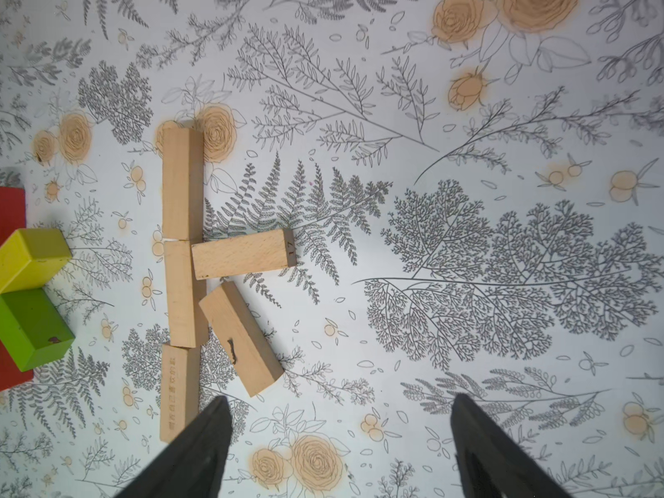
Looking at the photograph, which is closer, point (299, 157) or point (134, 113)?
point (299, 157)

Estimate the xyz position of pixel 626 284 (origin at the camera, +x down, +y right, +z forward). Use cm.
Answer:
(1.8, 15.7, 14.6)

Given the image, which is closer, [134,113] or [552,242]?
[552,242]

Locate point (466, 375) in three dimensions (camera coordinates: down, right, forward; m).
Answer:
(0.073, 0.083, 0.171)

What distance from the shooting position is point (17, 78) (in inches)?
10.75

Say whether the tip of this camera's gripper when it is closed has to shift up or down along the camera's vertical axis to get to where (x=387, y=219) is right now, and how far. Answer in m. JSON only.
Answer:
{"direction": "up", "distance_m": 0.069}

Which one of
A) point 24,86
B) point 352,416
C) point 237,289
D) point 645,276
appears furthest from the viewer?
point 24,86

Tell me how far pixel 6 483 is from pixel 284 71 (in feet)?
1.623

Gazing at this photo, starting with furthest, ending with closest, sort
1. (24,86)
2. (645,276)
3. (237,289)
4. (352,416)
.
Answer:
(24,86), (237,289), (352,416), (645,276)

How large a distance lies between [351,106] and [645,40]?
15.4 centimetres

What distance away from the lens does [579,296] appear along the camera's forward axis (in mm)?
152

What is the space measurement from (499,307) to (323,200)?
12.6 cm

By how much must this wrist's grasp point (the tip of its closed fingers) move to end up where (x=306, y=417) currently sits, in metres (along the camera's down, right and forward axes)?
(0.064, -0.021, 0.109)

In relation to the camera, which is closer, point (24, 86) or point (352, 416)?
point (352, 416)

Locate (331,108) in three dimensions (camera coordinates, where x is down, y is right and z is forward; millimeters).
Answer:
(-87, 0, 187)

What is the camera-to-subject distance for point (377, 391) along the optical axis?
0.187m

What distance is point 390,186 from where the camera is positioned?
0.178m

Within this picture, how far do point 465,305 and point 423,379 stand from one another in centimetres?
5.2

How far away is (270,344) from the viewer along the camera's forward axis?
0.688ft

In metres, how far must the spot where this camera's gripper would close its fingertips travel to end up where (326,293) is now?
0.103

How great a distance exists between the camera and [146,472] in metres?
0.064

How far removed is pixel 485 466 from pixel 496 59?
0.185 meters

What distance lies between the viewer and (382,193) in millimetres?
180

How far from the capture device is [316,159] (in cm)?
19.2

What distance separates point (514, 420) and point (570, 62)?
192 mm

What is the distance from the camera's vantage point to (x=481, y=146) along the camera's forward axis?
16.2cm

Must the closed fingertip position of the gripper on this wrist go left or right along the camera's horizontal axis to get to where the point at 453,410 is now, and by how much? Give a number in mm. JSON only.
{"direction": "right", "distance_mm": 38}
